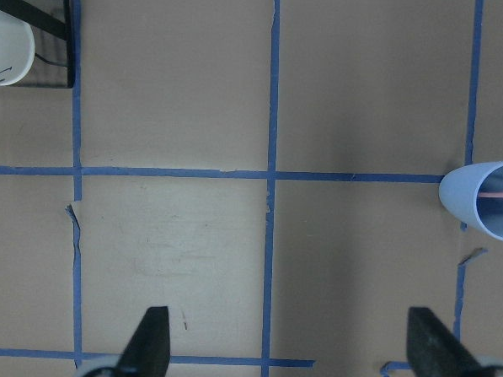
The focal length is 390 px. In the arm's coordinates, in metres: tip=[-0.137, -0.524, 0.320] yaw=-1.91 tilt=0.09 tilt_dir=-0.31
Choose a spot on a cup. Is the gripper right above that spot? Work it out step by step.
Cup: pixel (497, 217)
Where the gripper would land: (268, 217)
Offset right in the picture: about 0.259 m
Offset up in the picture: about -0.001 m
Picture right, in the arm's axes = (cos(yaw), sin(yaw)) = (cos(-1.91), sin(-1.91)) = (-0.333, -0.943)
Picture up, in the arm's axes = (-sin(yaw), cos(yaw)) = (0.943, -0.333)
Move = offset right * picture right + offset up * picture up = 0.259 * (-0.333, -0.943) + (-0.001) * (0.943, -0.333) = (-0.087, -0.244) m
Goal = tip + move = (-0.137, -0.524) + (-0.087, -0.244) = (-0.224, -0.768) m
Distance to move = sqrt((-0.087)^2 + (-0.244)^2) = 0.259 m
Lined up (within 0.02 m)? 0.259 >= 0.02, so no
